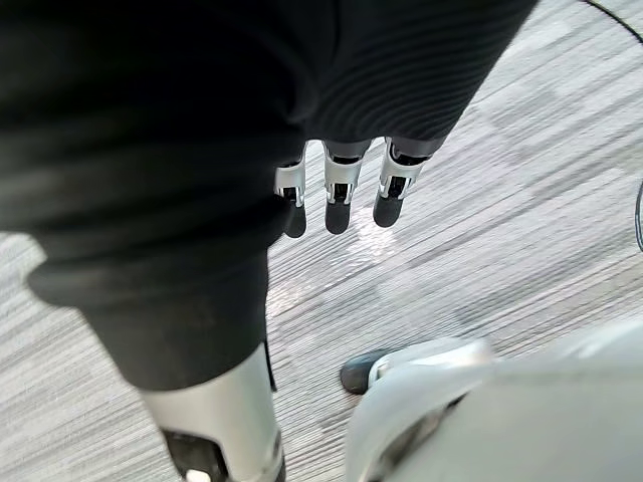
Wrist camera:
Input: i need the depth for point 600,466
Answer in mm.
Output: around 153 millimeters
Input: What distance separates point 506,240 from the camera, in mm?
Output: around 527 millimeters
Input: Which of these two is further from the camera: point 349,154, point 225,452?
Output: point 349,154
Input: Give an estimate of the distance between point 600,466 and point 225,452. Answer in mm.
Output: around 202 millimeters
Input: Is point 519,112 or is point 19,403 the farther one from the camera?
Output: point 19,403
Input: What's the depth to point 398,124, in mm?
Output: around 93 millimeters
